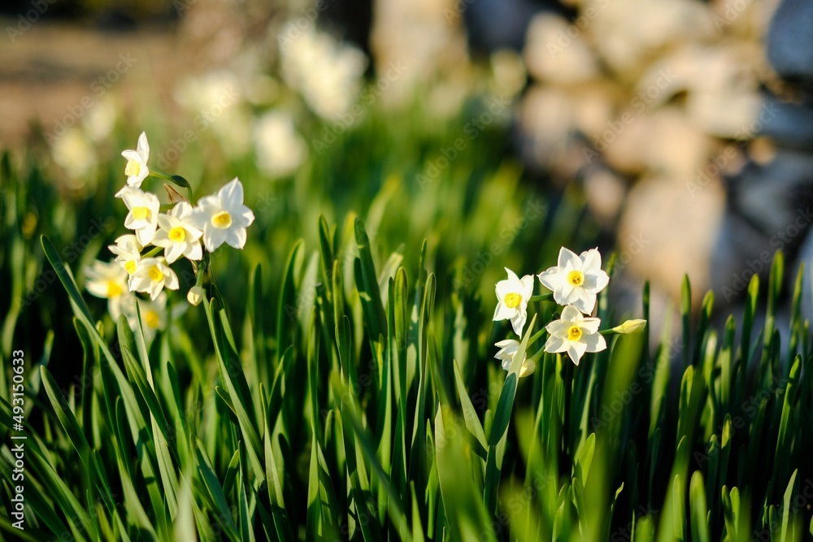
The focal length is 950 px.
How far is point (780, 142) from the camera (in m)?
0.66
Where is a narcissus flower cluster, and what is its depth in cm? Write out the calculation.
Location: (163, 242)
Endpoints: (110, 314), (233, 179)
Size in the image = √((233 − 110)² + (314 − 179)²) = 183 px
Physical size ≈ 8.9 cm
Depth = focal length × physical size ÷ size in the image = 950 × 8.9 ÷ 183 = 46.2 cm
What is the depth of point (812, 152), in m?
0.65
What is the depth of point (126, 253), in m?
0.46
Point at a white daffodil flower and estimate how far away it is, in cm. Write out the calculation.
Location: (223, 217)
Endpoints: (210, 251), (236, 178)
Size in the image = √((236 − 210)² + (251 − 178)²) = 77 px
Physical size ≈ 3.8 cm
Depth = focal length × physical size ÷ size in the image = 950 × 3.8 ÷ 77 = 46.9 cm
